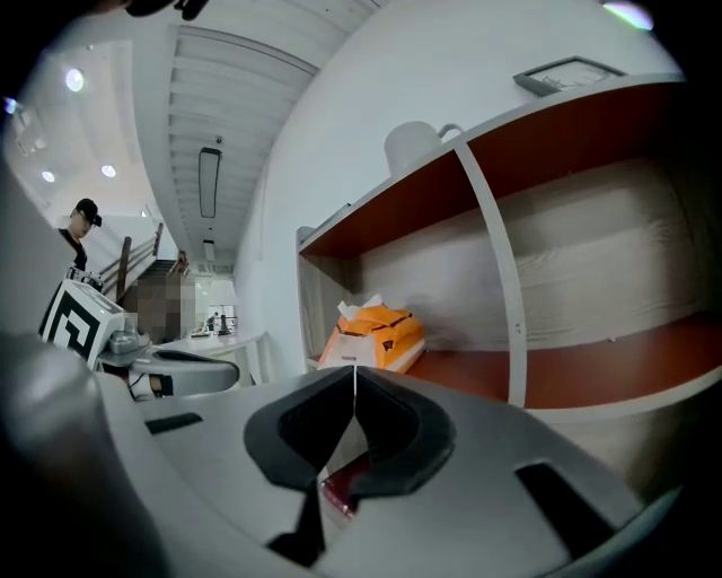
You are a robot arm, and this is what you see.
Estimate how far from the lens the spot at (334, 277) is. (in m)
Answer:
0.371
From this vantage point, how far off is the spot at (275, 198) (m)?
Answer:
1.002
What's the range from the camera to the spot at (297, 183) (m)?
Answer:
0.720
The spot at (385, 358): more than 0.4 metres from the lens or not?
Answer:
No.
